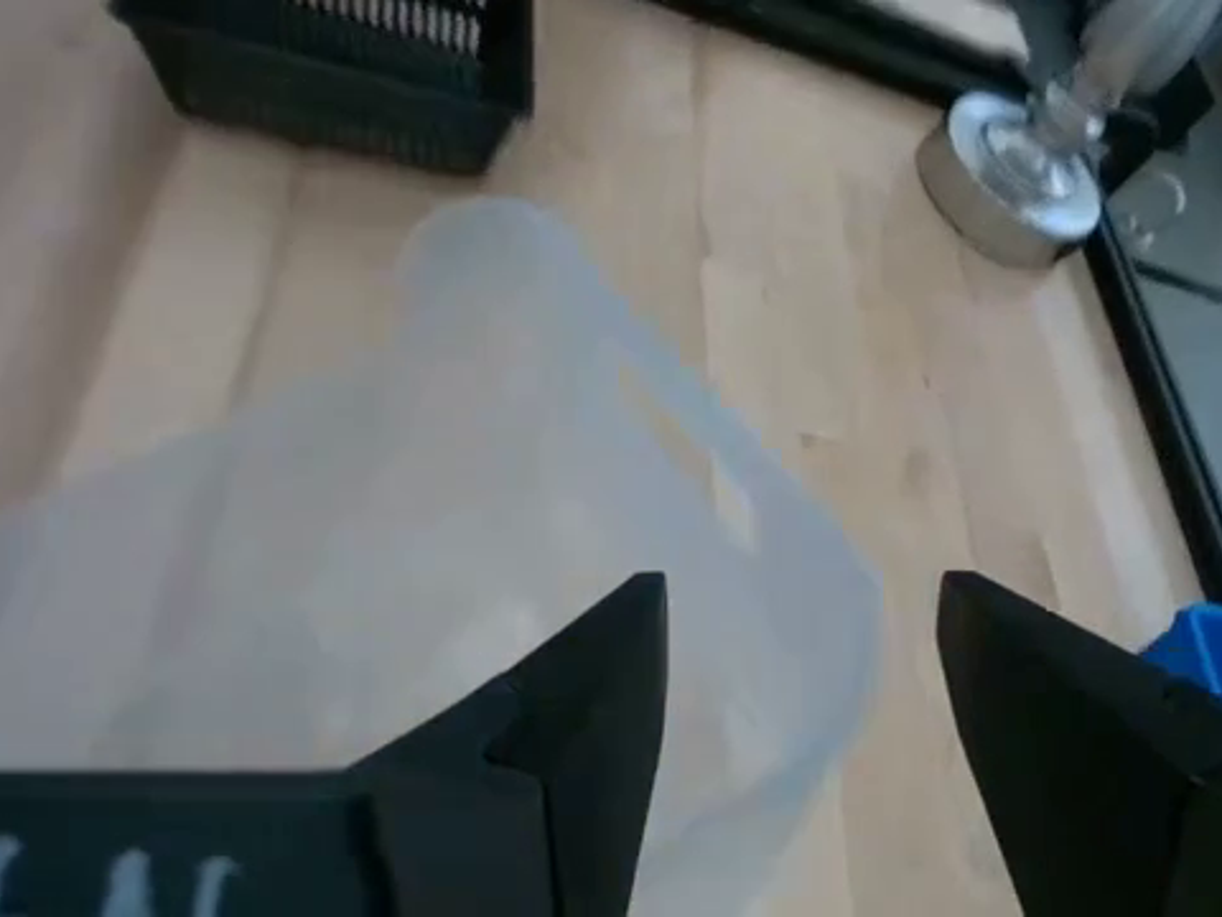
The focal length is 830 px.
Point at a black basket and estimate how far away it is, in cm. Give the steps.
Position in the image: (327, 75)
Edge pixels: (164, 86), (530, 86)
Span in pixels = 530 − 164 = 366 px
Actual span ≈ 14.5 cm
Depth = focal length × actual span / span in pixels = 830 × 14.5 / 366 = 32.9 cm
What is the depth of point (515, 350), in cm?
35.9
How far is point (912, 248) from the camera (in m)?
0.506
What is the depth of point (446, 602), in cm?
29.6
